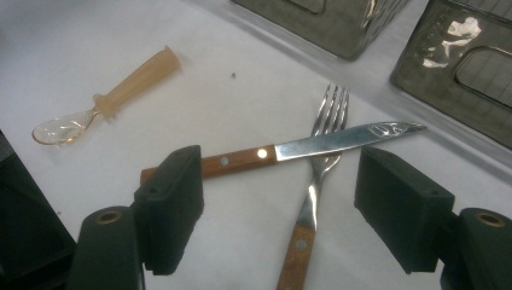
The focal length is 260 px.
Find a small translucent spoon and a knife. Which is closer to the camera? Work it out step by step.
Small translucent spoon: pixel (60, 129), depth ≈ 22.2 cm
Knife: pixel (327, 144), depth ≈ 18.8 cm
Depths: 18.8 < 22.2
Closer to the camera: knife
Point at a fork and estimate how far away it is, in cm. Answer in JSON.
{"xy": [330, 123], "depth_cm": 19.9}
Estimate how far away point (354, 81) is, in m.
0.214
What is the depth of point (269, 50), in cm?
23.7
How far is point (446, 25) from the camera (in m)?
0.147
